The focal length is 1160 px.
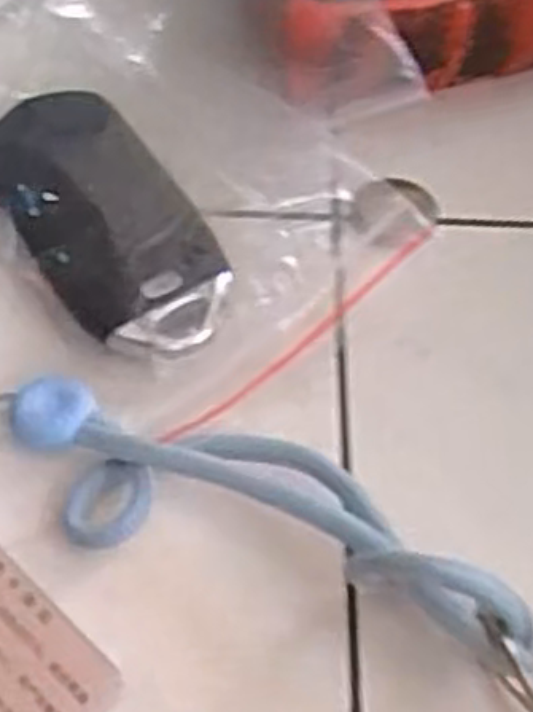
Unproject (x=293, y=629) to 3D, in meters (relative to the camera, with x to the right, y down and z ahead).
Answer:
(0.004, 0.048, 0.214)

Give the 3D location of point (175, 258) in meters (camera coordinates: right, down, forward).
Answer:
(-0.019, -0.020, 0.241)

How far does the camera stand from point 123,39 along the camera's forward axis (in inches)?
10.16

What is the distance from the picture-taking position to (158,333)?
0.779 feet

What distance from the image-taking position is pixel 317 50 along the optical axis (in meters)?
0.257

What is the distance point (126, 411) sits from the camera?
0.230m

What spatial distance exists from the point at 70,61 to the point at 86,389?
0.078 m

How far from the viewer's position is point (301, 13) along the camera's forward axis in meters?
0.257

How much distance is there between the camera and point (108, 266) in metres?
0.237

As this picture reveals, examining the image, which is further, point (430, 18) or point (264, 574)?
point (430, 18)

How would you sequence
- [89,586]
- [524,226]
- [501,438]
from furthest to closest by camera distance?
[524,226]
[501,438]
[89,586]

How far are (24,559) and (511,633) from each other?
0.086 meters

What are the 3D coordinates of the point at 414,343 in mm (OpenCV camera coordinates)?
(31, -3, 246)

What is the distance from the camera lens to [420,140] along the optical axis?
0.899ft

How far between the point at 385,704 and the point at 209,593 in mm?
35

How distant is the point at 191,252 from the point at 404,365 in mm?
50

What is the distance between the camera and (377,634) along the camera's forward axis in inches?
8.43

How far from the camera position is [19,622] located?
210 millimetres

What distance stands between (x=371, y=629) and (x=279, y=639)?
1.6cm

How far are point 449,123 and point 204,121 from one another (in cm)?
6.4

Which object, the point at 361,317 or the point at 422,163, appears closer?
the point at 361,317

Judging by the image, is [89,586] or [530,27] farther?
[530,27]

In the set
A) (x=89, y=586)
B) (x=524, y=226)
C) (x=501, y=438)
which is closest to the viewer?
(x=89, y=586)
